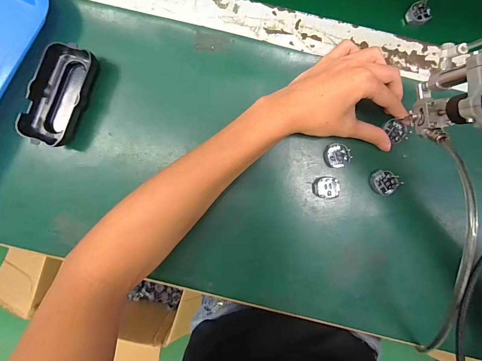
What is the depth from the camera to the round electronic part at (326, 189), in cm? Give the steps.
Opposite edges: (312, 188), (340, 188)
Real size across the view ~ 3.3 cm
Apparent size = 340 - 312 = 28 px
Focal length ~ 280 px
Distance from the camera = focal length * real size / apparent size = 280 * 3.3 / 28 = 33.0 cm
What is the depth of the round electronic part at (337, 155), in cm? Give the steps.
Opposite edges: (323, 156), (351, 156)
Real size across the view ~ 3.2 cm
Apparent size = 351 - 323 = 28 px
Distance from the camera = focal length * real size / apparent size = 280 * 3.2 / 28 = 32.0 cm
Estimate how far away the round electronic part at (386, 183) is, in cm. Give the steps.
Opposite edges: (369, 182), (403, 182)
Real size across the view ~ 3.9 cm
Apparent size = 403 - 369 = 34 px
Distance from the camera = focal length * real size / apparent size = 280 * 3.9 / 34 = 32.1 cm
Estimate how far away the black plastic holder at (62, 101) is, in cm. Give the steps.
Opposite edges: (76, 47), (42, 142)
Real size across the view ~ 11.3 cm
Apparent size = sqrt((76 - 42)**2 + (142 - 47)**2) = 101 px
Distance from the camera = focal length * real size / apparent size = 280 * 11.3 / 101 = 31.3 cm
